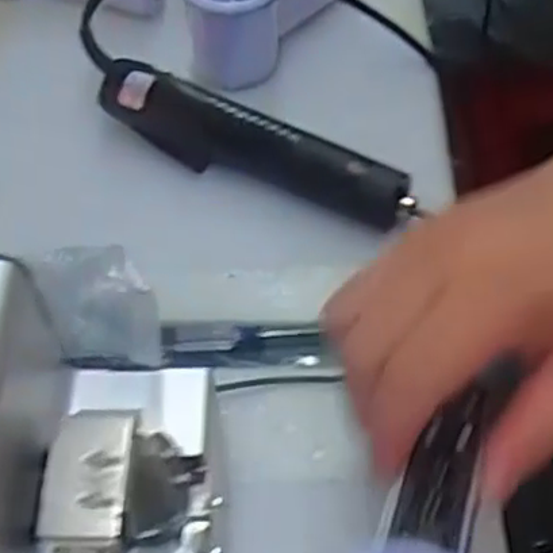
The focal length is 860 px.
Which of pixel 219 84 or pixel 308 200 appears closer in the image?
pixel 308 200

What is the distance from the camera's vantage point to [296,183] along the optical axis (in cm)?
48.8

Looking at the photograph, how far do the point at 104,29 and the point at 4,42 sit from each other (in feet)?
0.303

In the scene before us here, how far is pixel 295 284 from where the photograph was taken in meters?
0.454

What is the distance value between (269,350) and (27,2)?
1.230 feet

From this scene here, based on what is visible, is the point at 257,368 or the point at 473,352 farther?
the point at 257,368

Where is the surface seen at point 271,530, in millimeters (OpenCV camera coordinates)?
(-2, 109, 366)

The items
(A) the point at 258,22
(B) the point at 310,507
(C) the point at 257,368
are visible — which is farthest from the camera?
(A) the point at 258,22

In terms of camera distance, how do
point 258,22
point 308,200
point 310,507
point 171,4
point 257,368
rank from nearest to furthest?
point 310,507 → point 257,368 → point 308,200 → point 258,22 → point 171,4

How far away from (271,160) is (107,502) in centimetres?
25.8

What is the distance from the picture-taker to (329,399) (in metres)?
0.405

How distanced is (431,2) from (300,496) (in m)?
0.614

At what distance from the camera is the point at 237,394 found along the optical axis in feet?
1.350

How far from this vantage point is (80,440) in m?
0.287

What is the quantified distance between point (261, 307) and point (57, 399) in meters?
0.142

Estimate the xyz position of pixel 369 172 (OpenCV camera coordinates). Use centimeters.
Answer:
(5.0, -5.5, 46.5)

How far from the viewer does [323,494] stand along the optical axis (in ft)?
1.235

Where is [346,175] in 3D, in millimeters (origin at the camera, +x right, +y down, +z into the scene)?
(38, -54, 467)

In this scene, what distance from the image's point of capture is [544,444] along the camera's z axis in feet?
0.983

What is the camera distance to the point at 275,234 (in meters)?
0.510

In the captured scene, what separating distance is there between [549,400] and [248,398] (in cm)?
15.9

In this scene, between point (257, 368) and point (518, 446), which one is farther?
point (257, 368)

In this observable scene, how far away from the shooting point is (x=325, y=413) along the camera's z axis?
1.318 feet
